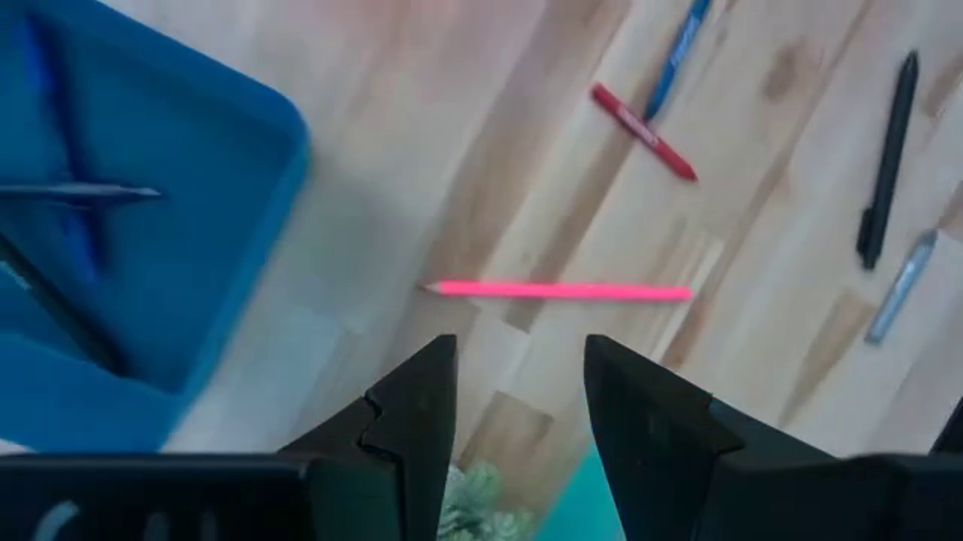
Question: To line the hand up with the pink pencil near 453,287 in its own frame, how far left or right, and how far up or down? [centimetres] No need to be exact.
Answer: 3 left, then 5 down

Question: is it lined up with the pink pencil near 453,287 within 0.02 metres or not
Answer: no

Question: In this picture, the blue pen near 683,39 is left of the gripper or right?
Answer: right

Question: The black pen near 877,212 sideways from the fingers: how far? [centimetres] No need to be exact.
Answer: 26 right

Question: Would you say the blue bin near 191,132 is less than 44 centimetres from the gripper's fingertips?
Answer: yes

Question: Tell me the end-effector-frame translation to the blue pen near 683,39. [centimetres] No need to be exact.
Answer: 11 right, then 9 up, then 23 forward

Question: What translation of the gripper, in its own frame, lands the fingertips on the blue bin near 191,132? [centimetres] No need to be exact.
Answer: 17 left, then 4 up, then 18 forward

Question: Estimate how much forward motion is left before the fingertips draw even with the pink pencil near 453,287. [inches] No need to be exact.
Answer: 7

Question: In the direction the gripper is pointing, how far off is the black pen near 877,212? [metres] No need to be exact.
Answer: 0.23

